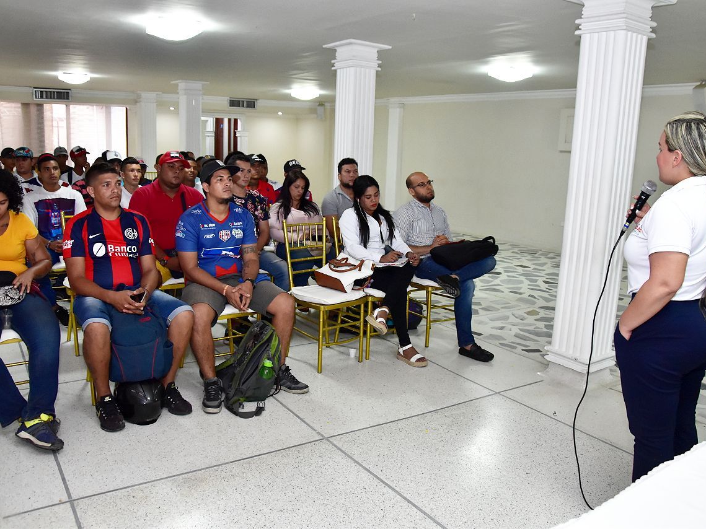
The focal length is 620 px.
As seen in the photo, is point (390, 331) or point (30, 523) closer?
point (30, 523)

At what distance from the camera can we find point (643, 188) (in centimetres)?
255

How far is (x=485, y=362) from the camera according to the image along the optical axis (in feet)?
14.2

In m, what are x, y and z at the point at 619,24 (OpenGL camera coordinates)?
(1.48, 1.34, -3.45)

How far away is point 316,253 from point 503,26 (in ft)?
7.52

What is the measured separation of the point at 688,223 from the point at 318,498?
1.74 meters

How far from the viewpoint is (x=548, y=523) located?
8.06 feet

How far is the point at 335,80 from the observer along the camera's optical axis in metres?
9.52

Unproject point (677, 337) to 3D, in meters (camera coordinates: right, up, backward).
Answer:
(1.12, -0.25, -2.14)

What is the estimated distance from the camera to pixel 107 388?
315cm

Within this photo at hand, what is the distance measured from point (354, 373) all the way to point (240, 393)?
0.92 metres

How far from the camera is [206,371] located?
11.4 feet

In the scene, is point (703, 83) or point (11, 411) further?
point (703, 83)

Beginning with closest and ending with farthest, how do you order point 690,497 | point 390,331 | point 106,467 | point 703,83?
point 690,497
point 106,467
point 390,331
point 703,83

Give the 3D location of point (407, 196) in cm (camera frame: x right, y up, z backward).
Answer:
(107, 134, -1209)

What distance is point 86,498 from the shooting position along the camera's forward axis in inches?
97.7

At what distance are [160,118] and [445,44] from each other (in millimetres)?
10746

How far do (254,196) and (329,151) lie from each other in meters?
10.4

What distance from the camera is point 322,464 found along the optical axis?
2829 mm

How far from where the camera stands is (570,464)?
115 inches

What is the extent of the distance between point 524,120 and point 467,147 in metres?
1.24

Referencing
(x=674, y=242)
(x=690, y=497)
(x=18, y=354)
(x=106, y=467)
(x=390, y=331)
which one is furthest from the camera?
(x=390, y=331)
